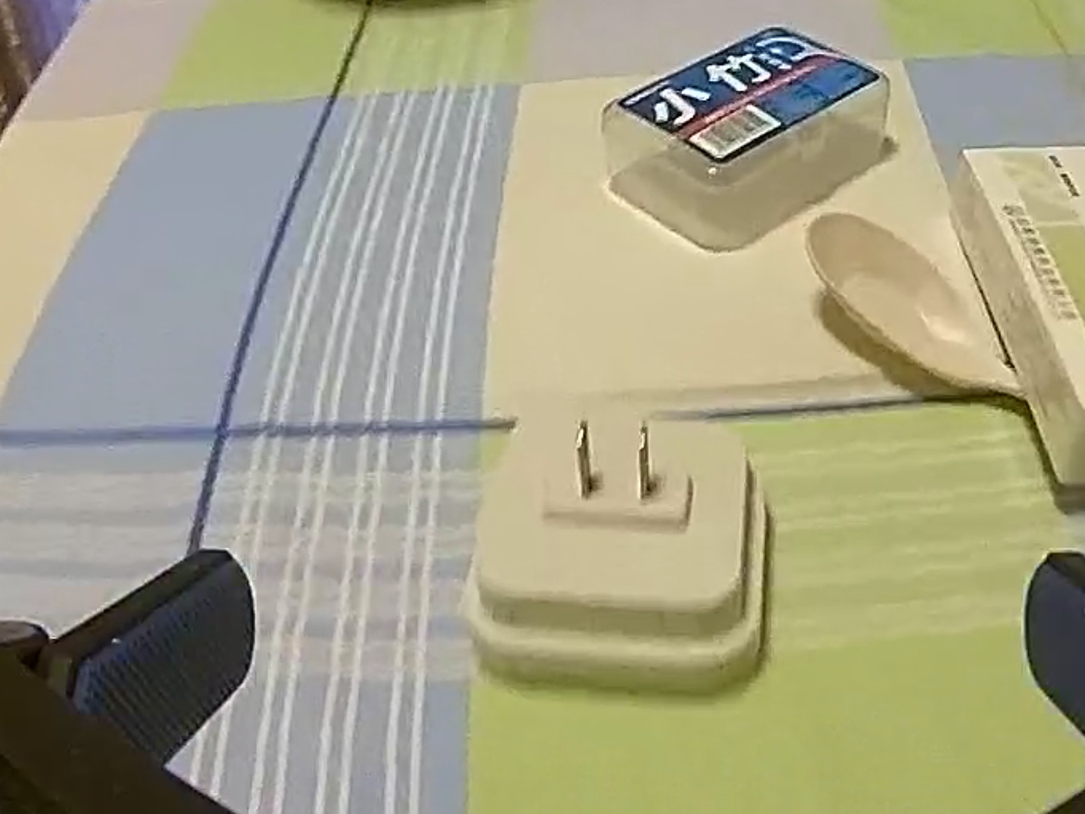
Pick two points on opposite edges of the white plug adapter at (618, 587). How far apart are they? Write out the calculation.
Actual span ≈ 6.3 cm
Endpoints: (610, 689), (634, 411)
Apparent span = sqrt((634 - 610)^2 + (689 - 411)^2) = 279 px
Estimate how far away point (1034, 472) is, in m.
0.291
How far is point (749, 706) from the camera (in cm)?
24.3
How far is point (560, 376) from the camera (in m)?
0.325
